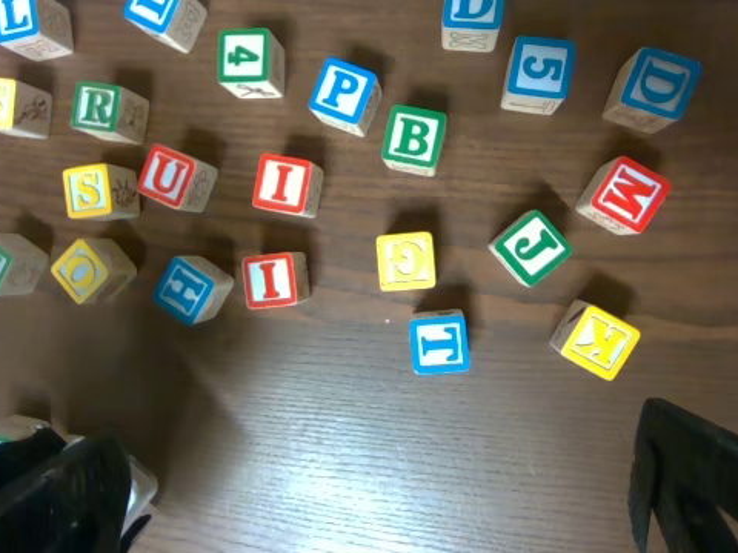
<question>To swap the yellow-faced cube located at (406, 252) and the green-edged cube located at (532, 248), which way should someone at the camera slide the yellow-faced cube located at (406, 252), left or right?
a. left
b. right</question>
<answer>b</answer>
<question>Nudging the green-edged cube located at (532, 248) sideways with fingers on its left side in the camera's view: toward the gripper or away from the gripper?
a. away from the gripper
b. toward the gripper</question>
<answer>a</answer>
